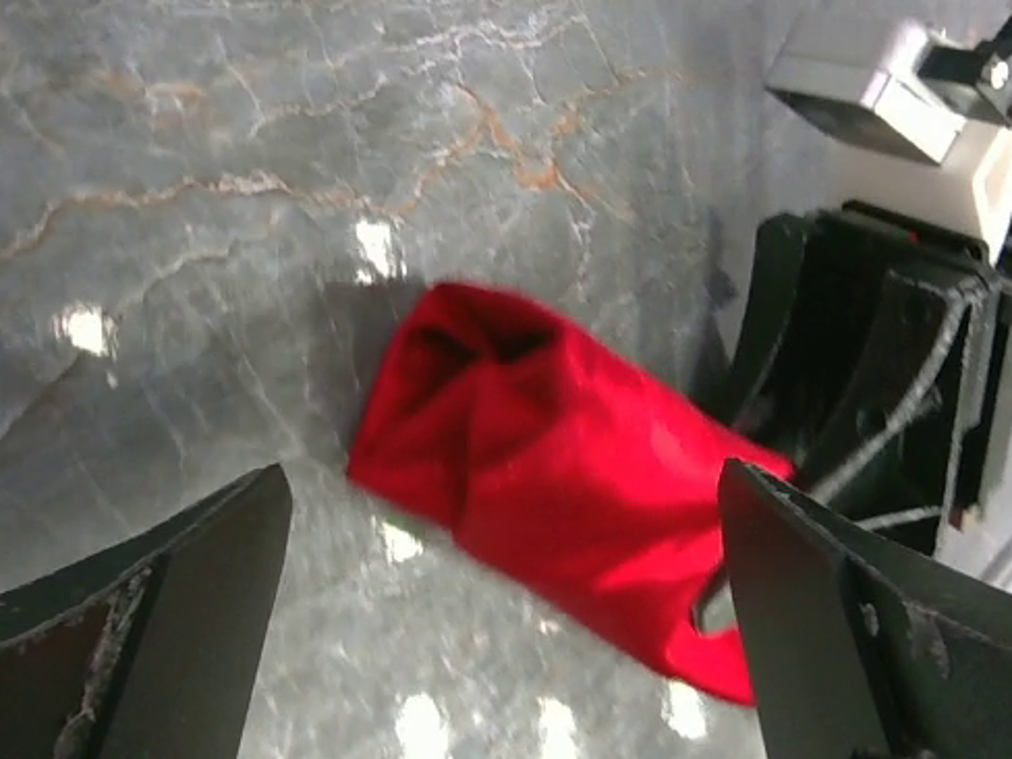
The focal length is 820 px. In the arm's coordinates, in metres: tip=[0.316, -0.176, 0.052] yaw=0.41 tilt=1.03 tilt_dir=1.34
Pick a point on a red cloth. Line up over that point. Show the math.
Red cloth: pixel (567, 469)
Spot straight below the gripper: (373, 455)
Offset right in the image ≈ 0.027 m
Offset up in the image ≈ -0.003 m
Image right, in the arm's axes = (cos(yaw), sin(yaw)) = (cos(0.41), sin(0.41)) = (0.917, 0.399)
Image up, in the arm's axes = (-sin(yaw), cos(yaw)) = (-0.399, 0.917)
Move = offset right · image right + offset up · image up = 0.027 · (0.917, 0.399) + (-0.003) · (-0.399, 0.917) = (0.026, 0.008) m
New position = tip + move = (0.316, -0.176) + (0.026, 0.008) = (0.342, -0.168) m
Distance to move = √(0.026² + 0.008²) = 0.027 m
Lined up already (within 0.02 m)? 0.027 ≥ 0.02, so no
